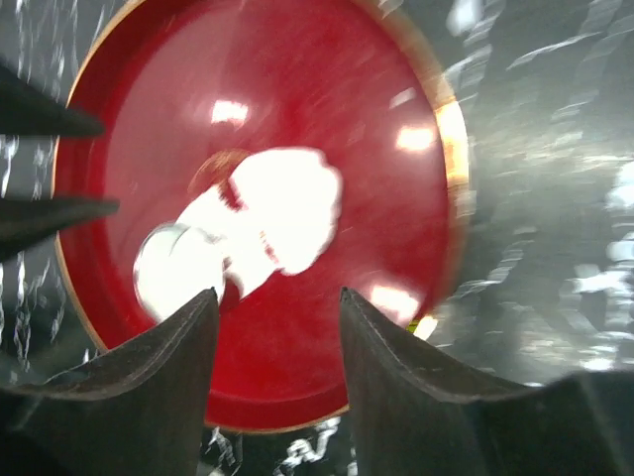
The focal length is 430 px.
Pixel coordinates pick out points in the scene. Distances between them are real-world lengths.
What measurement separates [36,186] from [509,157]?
0.377m

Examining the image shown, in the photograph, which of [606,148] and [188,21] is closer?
[606,148]

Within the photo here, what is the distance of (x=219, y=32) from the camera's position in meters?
0.286

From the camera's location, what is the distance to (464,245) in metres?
0.247

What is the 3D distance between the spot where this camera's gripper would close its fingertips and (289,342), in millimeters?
147

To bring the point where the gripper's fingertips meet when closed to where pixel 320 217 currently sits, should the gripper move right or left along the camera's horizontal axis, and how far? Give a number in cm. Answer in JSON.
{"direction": "right", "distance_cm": 2.1}

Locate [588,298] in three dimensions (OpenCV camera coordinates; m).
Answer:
(0.138, 0.031, 0.228)

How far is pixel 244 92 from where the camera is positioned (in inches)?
11.14

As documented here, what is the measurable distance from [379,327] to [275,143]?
0.643 ft

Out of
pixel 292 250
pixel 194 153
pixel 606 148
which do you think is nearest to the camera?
pixel 606 148

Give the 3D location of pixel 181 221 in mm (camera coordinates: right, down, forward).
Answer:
(-96, -12, 298)

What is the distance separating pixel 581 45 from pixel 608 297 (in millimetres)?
125

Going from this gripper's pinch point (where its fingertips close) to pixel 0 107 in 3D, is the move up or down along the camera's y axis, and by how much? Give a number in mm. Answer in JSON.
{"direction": "up", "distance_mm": 78}

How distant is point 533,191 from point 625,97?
0.189 feet

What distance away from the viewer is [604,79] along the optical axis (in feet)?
0.718

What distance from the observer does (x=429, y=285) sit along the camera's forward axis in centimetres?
25.2

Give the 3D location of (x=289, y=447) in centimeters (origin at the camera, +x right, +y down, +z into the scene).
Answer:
(-1.9, 14.6, 29.6)

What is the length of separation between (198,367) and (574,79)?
0.224 metres

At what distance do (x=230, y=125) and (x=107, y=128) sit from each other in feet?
0.369

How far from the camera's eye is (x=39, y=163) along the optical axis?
36.1cm

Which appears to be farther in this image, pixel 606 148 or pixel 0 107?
pixel 606 148

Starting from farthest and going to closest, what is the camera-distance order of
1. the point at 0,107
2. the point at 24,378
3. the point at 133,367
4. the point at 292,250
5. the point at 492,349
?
the point at 24,378
the point at 292,250
the point at 492,349
the point at 0,107
the point at 133,367

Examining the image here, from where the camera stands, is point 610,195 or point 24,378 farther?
point 24,378

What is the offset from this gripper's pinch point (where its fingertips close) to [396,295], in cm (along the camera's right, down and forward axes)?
(6.7, 1.5, 11.2)

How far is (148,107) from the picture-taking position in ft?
1.020

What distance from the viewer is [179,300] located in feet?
1.004

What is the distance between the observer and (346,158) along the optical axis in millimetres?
263
